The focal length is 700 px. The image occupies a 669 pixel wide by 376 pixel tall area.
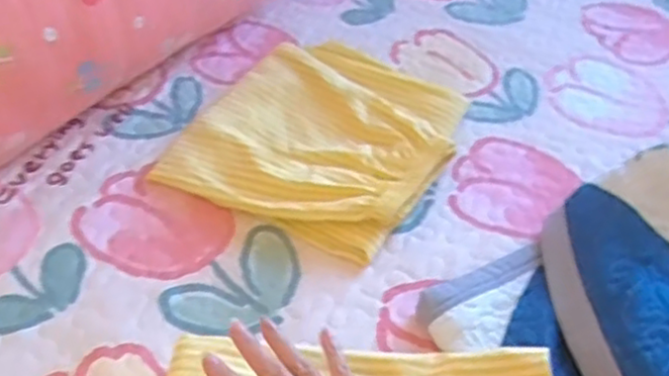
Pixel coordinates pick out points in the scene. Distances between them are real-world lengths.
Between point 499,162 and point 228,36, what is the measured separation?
383 mm

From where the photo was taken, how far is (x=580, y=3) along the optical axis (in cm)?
97.7

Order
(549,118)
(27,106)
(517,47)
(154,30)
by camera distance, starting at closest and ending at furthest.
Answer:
1. (27,106)
2. (154,30)
3. (549,118)
4. (517,47)

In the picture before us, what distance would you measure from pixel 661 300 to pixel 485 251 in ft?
0.545

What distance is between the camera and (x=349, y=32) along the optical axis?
0.921 metres

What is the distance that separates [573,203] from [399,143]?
18.1 cm

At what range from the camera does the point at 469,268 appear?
66.3 cm

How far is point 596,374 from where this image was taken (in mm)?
552

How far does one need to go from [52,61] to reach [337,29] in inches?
15.48

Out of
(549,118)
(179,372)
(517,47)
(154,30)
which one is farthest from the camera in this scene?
(517,47)

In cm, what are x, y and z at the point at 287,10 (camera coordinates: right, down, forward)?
(-6.4, -24.2, 95.4)

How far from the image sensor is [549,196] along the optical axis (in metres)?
0.730

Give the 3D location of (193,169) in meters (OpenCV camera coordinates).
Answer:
(-0.143, -0.019, 0.711)

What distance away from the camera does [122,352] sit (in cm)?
58.5

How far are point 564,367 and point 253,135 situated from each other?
385mm

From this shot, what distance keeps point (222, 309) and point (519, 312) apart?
25.7 cm

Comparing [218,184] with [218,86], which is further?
[218,86]

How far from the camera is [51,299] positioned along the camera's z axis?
0.610 metres

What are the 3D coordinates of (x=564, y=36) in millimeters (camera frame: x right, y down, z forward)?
(303, -200, 923)

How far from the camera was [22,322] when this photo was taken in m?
0.592

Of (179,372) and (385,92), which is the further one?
(385,92)

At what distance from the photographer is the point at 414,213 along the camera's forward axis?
0.709m

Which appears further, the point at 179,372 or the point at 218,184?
the point at 218,184
